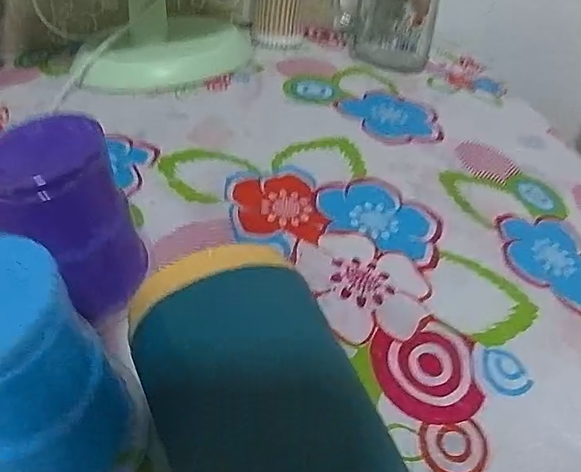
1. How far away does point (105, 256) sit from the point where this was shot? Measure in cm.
Estimated at 18.5 cm.
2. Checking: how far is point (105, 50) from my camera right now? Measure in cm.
41.3 cm from the camera.
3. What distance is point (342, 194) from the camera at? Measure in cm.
Looks like 29.0 cm.
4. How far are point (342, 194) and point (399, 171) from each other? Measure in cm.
I'd say 5.1 cm.
